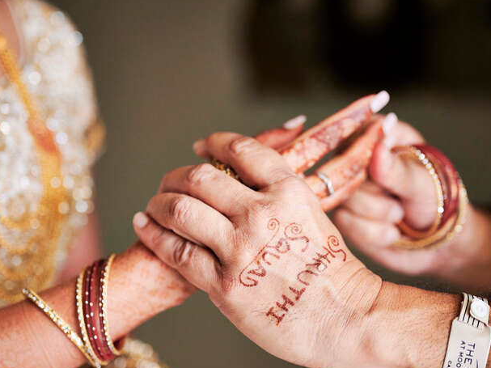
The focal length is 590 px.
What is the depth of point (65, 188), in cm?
52.3
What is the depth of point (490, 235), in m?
0.485
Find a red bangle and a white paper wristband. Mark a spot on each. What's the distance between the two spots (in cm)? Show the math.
Red bangle: at (103, 310), depth ≈ 37.2 cm
White paper wristband: at (465, 353), depth ≈ 34.1 cm
Gap in the image plane ≈ 21.6 cm
Depth gap = 37.2 - 34.1 = 3.1 cm
Distance = sqrt(gap in the image plane^2 + depth gap^2) = sqrt(21.6^2 + 3.1^2) = 21.8 cm
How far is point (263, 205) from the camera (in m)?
0.346
